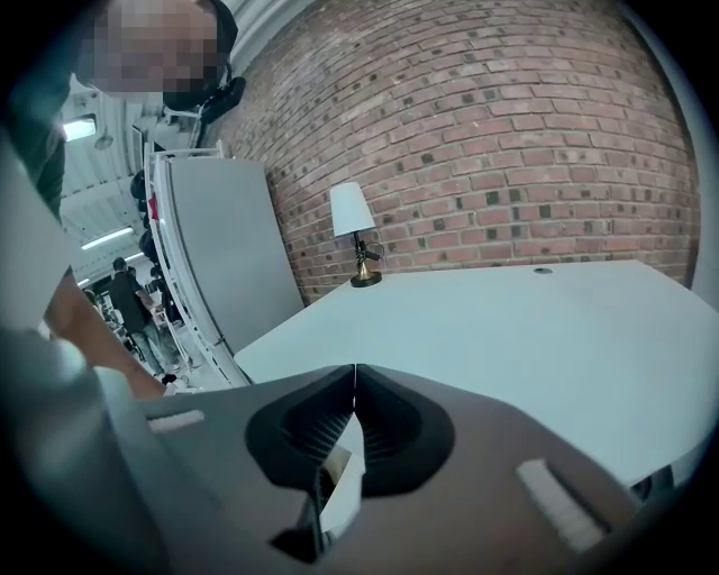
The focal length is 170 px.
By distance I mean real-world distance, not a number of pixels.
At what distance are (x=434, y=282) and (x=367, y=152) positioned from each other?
0.551 meters

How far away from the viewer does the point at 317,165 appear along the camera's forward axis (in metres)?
0.696

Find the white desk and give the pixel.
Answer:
[517, 327]

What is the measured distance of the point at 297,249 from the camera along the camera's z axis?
3.193 ft

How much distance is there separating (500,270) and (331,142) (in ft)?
2.714

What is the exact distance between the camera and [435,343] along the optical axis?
0.270 meters

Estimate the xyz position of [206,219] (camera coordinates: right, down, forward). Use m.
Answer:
(-0.642, -0.271, 0.569)

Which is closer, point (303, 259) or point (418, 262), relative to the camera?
point (418, 262)

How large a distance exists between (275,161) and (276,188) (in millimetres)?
159

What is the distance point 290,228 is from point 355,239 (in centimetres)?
50.8

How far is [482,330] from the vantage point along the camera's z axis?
0.833 feet

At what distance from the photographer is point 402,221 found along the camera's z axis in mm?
612

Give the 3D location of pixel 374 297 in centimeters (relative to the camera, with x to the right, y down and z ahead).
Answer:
(6.3, 4.7, 53.4)

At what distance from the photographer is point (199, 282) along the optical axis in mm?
555

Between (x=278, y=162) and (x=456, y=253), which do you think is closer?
(x=456, y=253)

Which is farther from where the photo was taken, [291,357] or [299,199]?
[299,199]

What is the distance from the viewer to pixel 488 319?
275 millimetres

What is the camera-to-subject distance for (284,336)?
428 millimetres
